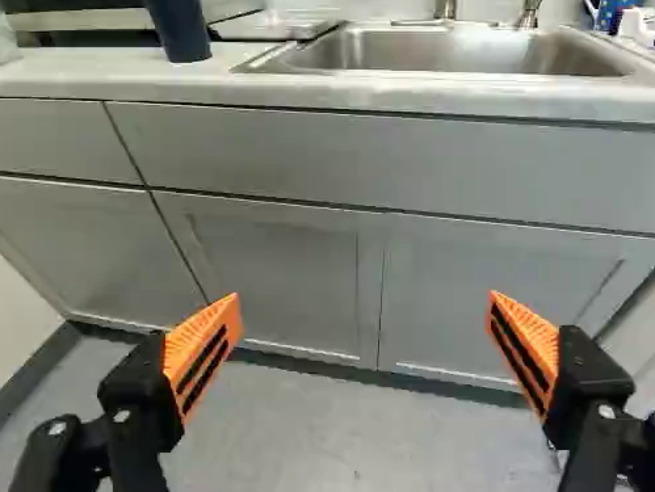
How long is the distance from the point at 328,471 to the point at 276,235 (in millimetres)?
605

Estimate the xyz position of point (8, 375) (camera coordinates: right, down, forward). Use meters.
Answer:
(-0.940, 0.383, 1.016)

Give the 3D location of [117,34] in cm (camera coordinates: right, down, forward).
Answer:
(-42.3, -42.9, 65.3)

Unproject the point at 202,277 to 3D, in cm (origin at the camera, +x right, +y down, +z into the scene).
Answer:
(-29.3, 7.4, 78.7)

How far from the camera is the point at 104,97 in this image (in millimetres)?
503

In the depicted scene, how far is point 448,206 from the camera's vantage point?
477 millimetres

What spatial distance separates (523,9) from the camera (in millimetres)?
710

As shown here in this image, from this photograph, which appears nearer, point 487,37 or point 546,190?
point 546,190

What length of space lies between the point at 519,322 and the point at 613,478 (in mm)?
67

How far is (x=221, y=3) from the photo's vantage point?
668 millimetres

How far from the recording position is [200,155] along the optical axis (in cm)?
53.0

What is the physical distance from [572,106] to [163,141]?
23.29 inches

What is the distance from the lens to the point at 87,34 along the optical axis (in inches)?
26.39

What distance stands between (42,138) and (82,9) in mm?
267

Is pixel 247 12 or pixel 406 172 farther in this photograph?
pixel 247 12

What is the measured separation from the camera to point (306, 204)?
0.549 meters

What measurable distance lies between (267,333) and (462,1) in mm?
1027

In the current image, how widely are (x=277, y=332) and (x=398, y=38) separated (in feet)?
2.702

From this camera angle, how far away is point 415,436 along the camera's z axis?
81.6 centimetres

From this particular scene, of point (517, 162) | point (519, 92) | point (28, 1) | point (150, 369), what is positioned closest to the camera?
point (150, 369)

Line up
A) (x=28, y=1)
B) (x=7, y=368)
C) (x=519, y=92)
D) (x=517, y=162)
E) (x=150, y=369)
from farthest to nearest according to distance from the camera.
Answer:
1. (x=7, y=368)
2. (x=28, y=1)
3. (x=517, y=162)
4. (x=519, y=92)
5. (x=150, y=369)

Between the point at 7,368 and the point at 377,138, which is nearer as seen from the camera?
the point at 377,138

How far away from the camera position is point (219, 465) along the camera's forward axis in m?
0.832
